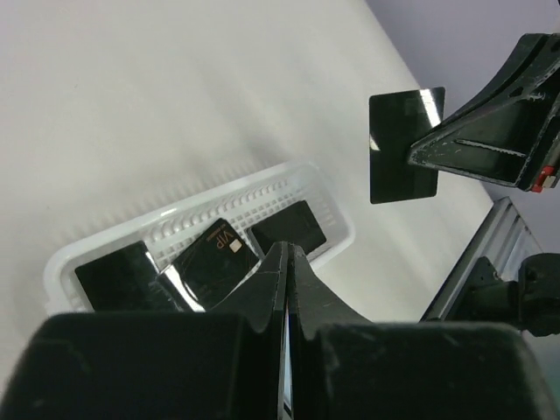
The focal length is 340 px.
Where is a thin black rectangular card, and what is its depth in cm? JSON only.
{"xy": [403, 117], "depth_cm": 24.4}
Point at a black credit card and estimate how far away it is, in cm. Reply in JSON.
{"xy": [216, 262], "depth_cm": 30.9}
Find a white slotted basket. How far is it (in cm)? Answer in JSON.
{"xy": [246, 200], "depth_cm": 35.3}
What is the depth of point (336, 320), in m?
0.073
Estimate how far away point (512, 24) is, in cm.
57.1
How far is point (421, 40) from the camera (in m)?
0.670
